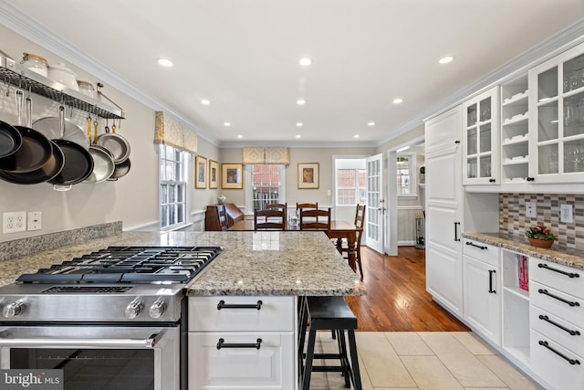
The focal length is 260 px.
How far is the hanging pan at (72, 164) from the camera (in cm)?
171.3
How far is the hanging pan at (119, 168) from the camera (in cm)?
228.9
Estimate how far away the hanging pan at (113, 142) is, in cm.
222.1
